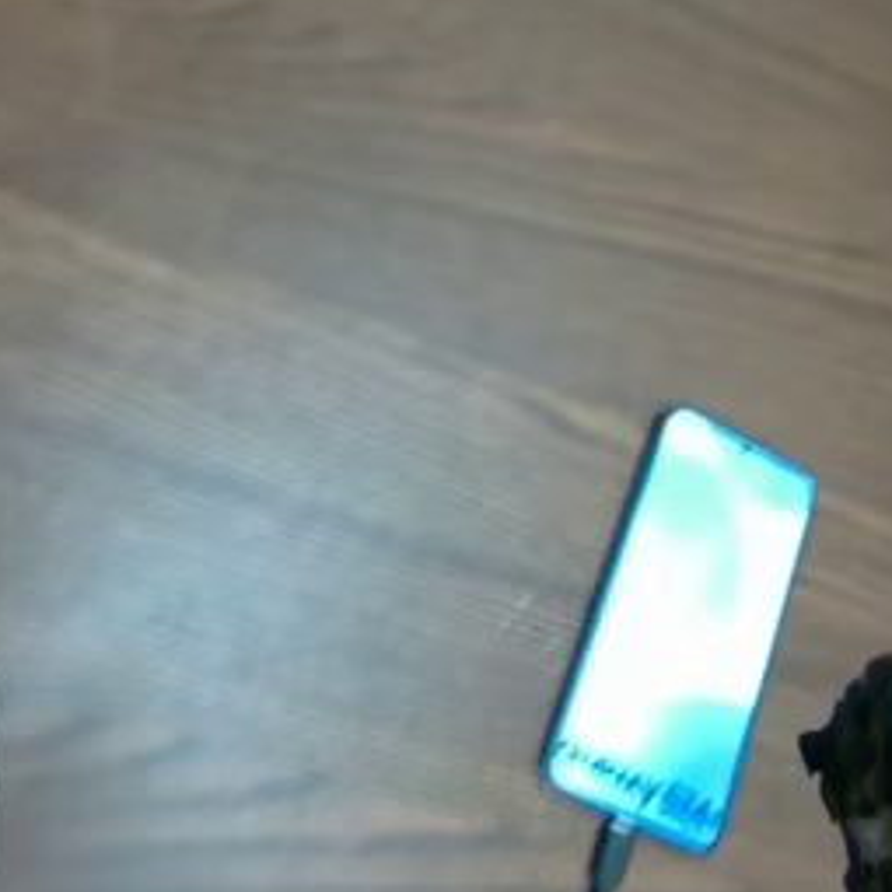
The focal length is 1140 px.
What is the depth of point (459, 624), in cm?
42.2
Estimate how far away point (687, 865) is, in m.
0.424
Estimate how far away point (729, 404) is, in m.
0.484
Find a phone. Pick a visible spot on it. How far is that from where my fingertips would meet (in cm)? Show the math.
Where the fingertips would meet: at (362, 733), depth: about 9.5 cm
Phone: at (655, 718), depth: about 42.7 cm
Forward = object depth - fingertip depth = 42.7 - 9.5 = 33.2 cm
Right of the fingertips: about 10.7 cm
Down from the fingertips: about 11.2 cm
Distance = sqrt(forward^2 + right^2 + down^2) = sqrt(33.2^2 + 10.7^2 + 11.2^2) = 36.6 cm
